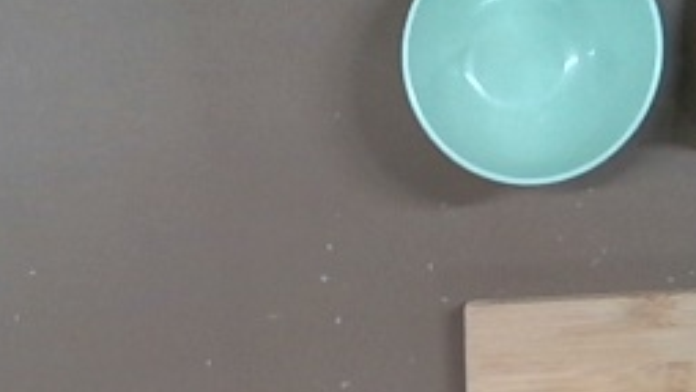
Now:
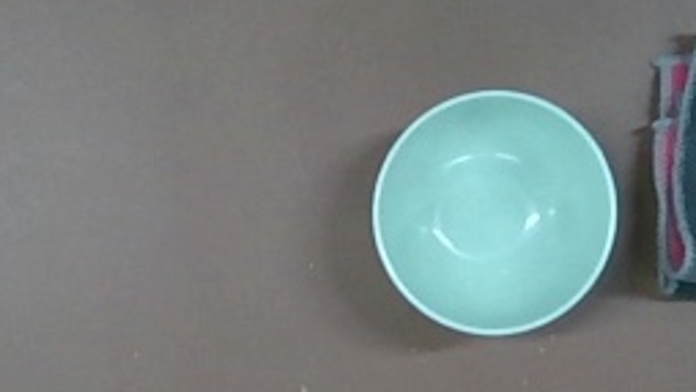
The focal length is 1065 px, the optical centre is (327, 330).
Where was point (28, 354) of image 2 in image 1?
[43, 212]
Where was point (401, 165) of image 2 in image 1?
[432, 4]
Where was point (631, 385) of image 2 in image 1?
[672, 240]
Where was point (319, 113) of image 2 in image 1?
out of view
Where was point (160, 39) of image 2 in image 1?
out of view
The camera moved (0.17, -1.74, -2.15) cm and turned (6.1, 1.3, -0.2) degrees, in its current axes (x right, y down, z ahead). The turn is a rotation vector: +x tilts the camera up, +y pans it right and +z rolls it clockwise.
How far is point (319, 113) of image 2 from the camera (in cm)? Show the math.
Match in image 1: out of view, so can't triangulate
Depth ≈ 57.6 cm
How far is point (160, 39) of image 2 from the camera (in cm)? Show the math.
Match in image 1: out of view, so can't triangulate
Depth ≈ 57.5 cm
